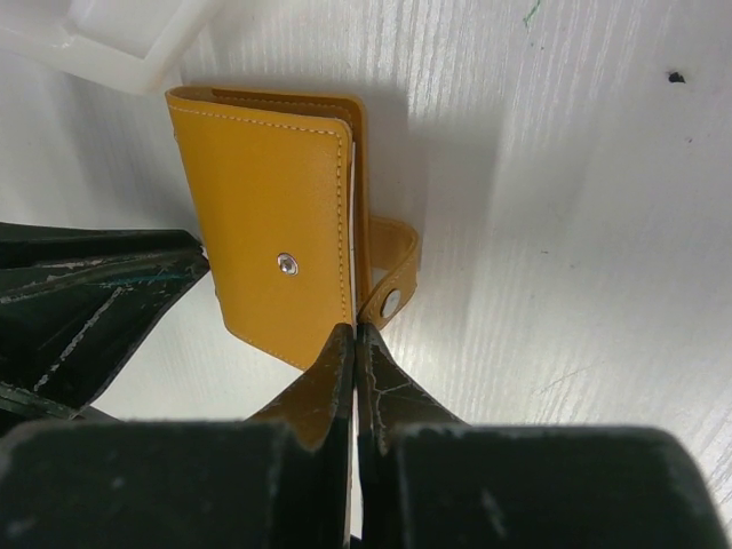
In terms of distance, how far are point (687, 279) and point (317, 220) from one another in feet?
0.359

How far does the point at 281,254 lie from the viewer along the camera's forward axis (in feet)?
0.561

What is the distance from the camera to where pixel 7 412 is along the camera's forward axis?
0.176m

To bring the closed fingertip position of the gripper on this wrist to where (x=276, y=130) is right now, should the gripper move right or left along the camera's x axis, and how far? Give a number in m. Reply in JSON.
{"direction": "left", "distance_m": 0.023}

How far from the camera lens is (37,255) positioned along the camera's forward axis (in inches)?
7.26

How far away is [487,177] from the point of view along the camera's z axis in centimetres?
15.0

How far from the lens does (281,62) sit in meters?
0.159

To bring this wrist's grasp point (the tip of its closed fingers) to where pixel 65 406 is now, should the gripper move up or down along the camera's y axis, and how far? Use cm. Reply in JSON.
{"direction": "down", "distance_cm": 3.4}

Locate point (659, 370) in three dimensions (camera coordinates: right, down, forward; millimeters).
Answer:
(95, 31, 160)

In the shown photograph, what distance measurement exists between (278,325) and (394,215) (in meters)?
0.062

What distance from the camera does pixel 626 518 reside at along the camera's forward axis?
0.099 feet

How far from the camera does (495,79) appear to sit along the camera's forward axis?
135 millimetres

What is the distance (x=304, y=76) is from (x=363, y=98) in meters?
0.021

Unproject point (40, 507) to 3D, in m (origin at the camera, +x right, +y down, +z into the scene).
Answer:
(-0.020, 0.015, 0.030)

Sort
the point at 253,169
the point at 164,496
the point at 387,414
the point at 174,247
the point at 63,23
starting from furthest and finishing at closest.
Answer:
1. the point at 174,247
2. the point at 253,169
3. the point at 63,23
4. the point at 387,414
5. the point at 164,496

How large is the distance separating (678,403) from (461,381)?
75 millimetres

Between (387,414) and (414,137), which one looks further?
(414,137)

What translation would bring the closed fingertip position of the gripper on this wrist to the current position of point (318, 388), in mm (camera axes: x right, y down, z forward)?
(-6, 4, -56)

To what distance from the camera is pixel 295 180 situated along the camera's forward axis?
15.1 cm

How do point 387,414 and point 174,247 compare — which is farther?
point 174,247

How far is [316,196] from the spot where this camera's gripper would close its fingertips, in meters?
0.043

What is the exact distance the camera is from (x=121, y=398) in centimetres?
35.4

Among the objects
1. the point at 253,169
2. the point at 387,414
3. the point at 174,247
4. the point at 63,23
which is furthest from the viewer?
the point at 174,247

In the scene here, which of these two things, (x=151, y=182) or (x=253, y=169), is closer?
(x=253, y=169)

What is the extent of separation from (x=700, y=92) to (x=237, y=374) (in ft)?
0.774

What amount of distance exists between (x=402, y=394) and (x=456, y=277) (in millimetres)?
91

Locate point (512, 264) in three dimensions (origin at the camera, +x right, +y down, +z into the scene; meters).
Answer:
(0.048, -0.003, 0.163)
